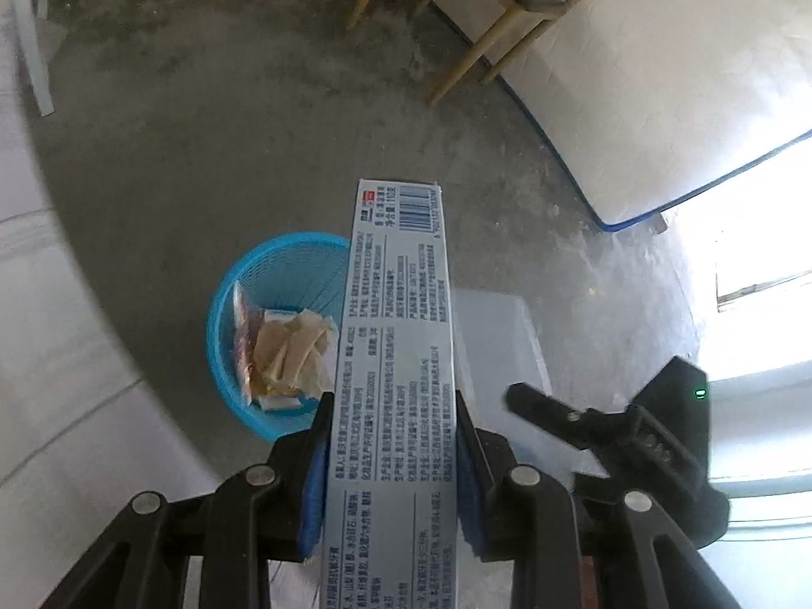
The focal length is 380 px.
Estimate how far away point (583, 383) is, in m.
0.927
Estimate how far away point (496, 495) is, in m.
0.073
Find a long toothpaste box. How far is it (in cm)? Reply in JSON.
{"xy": [390, 532], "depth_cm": 8.2}
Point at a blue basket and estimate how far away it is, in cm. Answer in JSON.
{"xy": [297, 271], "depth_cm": 49.8}
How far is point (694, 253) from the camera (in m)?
1.577
